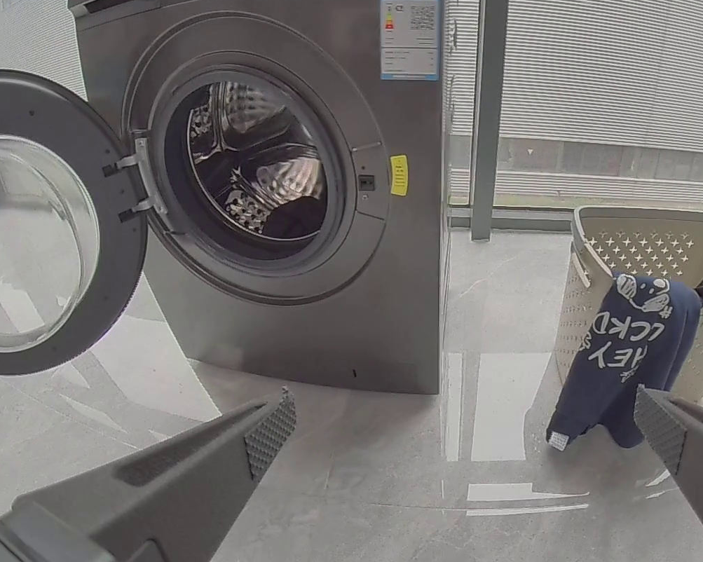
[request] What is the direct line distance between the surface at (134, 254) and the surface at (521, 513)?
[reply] Roughly 29.7 inches
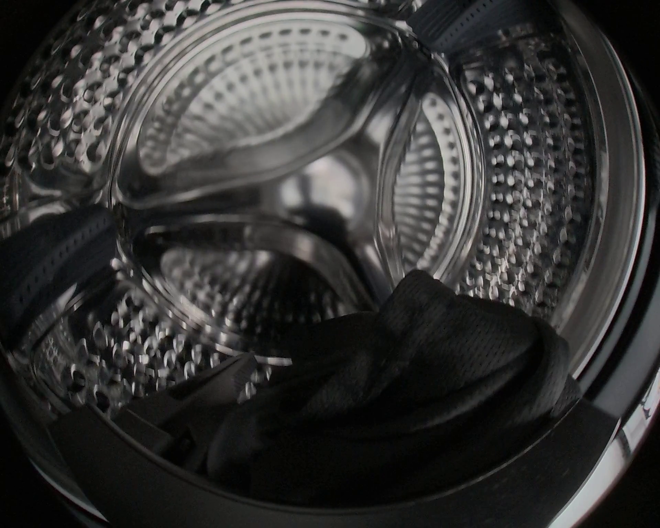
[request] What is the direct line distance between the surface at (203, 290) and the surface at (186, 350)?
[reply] Roughly 3.1 inches
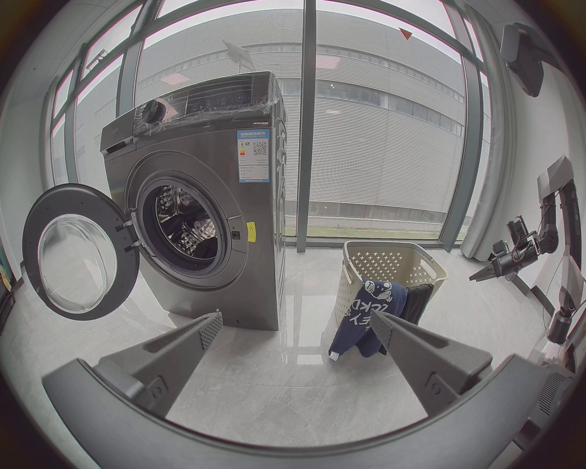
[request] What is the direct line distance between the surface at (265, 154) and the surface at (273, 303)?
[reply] Roughly 17.5 inches
